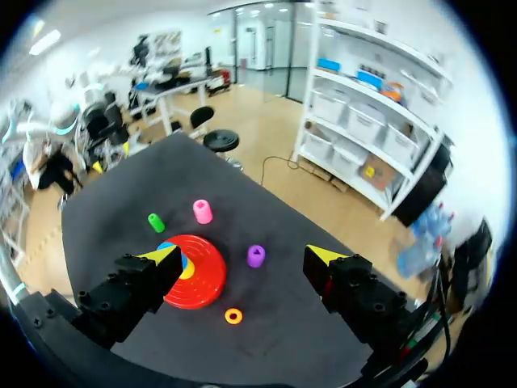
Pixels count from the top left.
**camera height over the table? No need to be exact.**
About 37 cm.

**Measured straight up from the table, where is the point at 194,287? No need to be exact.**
About 2 cm.

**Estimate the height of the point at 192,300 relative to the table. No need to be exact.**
About 2 cm.

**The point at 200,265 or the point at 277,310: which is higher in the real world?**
The point at 200,265.

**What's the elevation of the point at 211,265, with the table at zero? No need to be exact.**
About 2 cm.

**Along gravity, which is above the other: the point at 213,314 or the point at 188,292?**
The point at 188,292.

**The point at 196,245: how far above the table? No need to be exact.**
About 2 cm.

